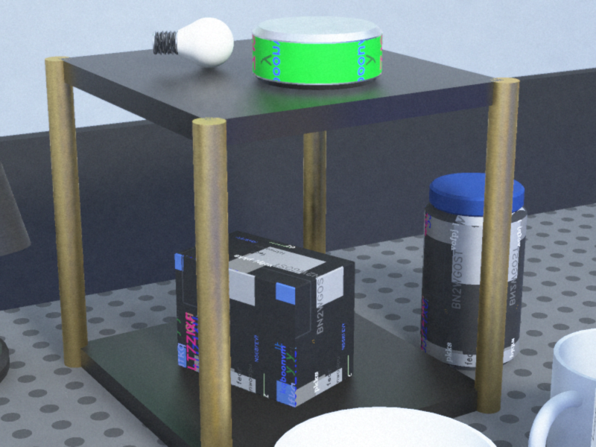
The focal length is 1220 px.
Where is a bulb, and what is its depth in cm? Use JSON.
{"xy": [197, 42], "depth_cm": 81.8}
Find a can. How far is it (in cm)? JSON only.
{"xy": [316, 52], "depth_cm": 75.7}
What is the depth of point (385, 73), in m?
0.821
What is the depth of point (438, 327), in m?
0.927
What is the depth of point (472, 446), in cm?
74.7
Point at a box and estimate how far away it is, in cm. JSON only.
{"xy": [276, 317], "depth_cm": 82.7}
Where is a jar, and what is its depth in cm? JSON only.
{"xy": [462, 270], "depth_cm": 90.3}
